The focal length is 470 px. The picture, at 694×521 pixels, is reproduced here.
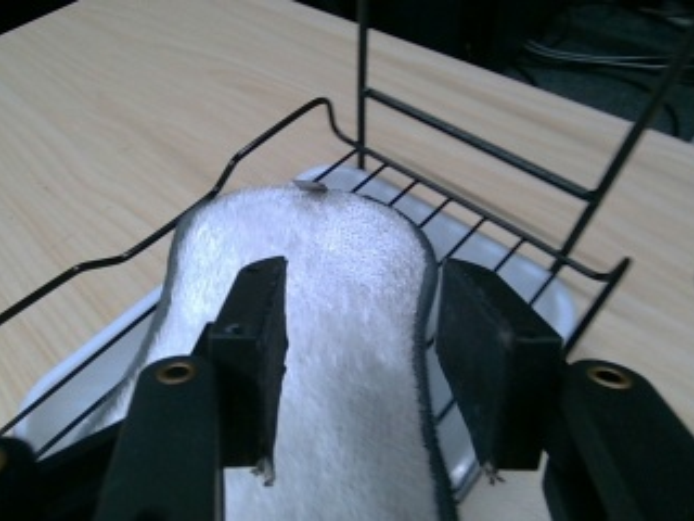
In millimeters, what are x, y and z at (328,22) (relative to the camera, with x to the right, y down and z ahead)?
(-15, -191, 378)

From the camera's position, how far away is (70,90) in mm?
335

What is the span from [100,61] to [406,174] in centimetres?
28.6

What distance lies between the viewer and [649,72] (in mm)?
1469

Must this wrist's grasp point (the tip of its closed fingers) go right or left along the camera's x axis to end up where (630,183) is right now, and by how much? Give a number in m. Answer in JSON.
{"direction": "right", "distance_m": 0.147}

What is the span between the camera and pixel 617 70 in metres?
1.484

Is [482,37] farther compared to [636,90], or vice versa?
[636,90]

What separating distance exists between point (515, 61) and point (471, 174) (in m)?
1.467

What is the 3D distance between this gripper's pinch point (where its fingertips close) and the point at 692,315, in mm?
174

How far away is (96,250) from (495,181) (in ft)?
0.710

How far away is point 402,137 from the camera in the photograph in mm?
285

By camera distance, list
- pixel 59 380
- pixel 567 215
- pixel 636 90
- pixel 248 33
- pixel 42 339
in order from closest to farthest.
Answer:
pixel 59 380 < pixel 42 339 < pixel 567 215 < pixel 248 33 < pixel 636 90

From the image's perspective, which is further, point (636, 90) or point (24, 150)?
point (636, 90)

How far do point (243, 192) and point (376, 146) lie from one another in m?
0.120

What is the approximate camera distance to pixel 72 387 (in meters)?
0.168

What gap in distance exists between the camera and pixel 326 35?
1.200 ft

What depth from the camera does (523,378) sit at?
7.1 cm

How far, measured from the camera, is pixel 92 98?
0.327 m

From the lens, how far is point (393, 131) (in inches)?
11.39

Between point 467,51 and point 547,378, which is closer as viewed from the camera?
point 547,378

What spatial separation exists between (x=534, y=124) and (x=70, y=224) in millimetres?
275

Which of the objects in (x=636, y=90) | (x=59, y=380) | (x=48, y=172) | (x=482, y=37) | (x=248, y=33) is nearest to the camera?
(x=59, y=380)

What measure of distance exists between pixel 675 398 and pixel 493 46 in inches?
50.83

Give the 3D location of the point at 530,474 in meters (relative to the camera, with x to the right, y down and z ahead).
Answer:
(0.065, 0.076, 0.172)

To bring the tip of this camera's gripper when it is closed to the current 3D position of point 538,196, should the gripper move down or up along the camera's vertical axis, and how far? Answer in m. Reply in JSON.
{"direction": "up", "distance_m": 0.040}

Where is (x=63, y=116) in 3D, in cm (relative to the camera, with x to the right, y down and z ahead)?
(-19.8, -10.1, 31.5)

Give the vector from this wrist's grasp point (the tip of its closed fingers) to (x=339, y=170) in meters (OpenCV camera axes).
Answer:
(-0.005, -0.052, 0.127)
